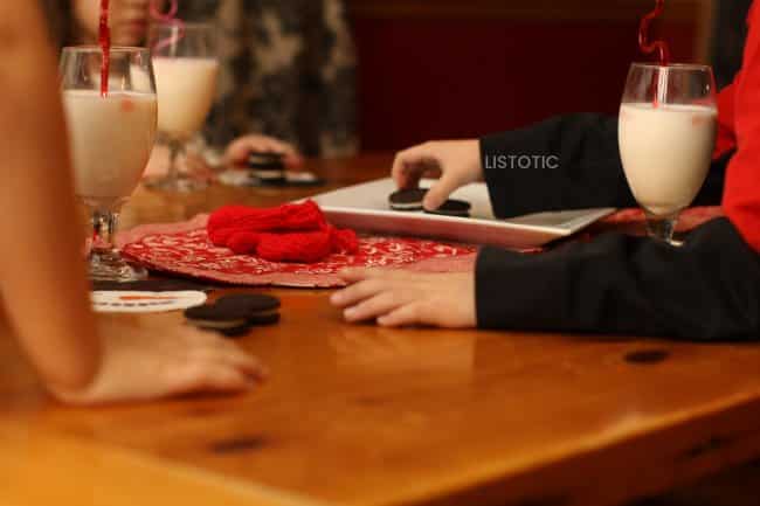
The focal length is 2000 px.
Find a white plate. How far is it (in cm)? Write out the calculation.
Position in the image: (448, 227)
Edge pixels: (315, 199), (609, 213)
Apparent span = √((609 − 315)² + (213 − 199)²) = 294 px
Real span ≈ 25.4 cm
Depth = focal length × real span ÷ apparent span = 2000 × 25.4 ÷ 294 = 172.8 cm
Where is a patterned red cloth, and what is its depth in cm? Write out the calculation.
Position in the image: (257, 272)
Edge pixels: (126, 254), (720, 212)
Apparent span = √((720 − 126)² + (254 − 212)²) = 595 px
Real span ≈ 47.7 cm
Depth = focal length × real span ÷ apparent span = 2000 × 47.7 ÷ 595 = 160.3 cm
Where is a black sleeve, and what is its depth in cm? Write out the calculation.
Position in the image: (565, 167)
Edge pixels: (483, 165), (724, 172)
Apparent span = √((724 − 483)² + (172 − 165)²) = 241 px
Real span ≈ 21.7 cm
Depth = focal length × real span ÷ apparent span = 2000 × 21.7 ÷ 241 = 180.1 cm
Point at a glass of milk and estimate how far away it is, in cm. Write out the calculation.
Position in the image: (109, 141)
Edge pixels: (109, 279), (111, 48)
Apparent span = √((111 − 109)² + (279 − 48)²) = 231 px
Real span ≈ 17.8 cm
Depth = focal length × real span ÷ apparent span = 2000 × 17.8 ÷ 231 = 154.1 cm
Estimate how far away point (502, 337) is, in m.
1.39
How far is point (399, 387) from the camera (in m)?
1.26
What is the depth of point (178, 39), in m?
2.12
